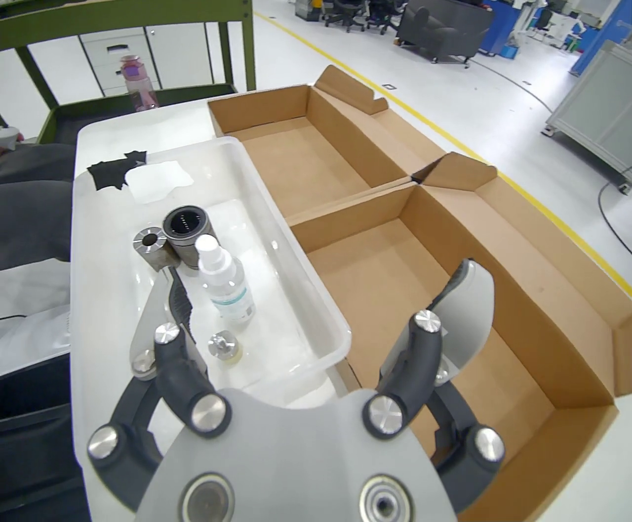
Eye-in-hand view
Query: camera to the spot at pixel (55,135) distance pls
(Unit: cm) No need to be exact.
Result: 73 cm
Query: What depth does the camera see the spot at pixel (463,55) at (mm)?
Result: 2969 mm
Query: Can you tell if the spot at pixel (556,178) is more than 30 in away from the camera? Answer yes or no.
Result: Yes
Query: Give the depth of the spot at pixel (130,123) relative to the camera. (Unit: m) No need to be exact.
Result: 0.49 m
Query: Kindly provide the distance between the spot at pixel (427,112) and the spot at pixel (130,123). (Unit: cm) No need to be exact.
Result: 225 cm
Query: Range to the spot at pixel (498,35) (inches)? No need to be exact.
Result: 126 in
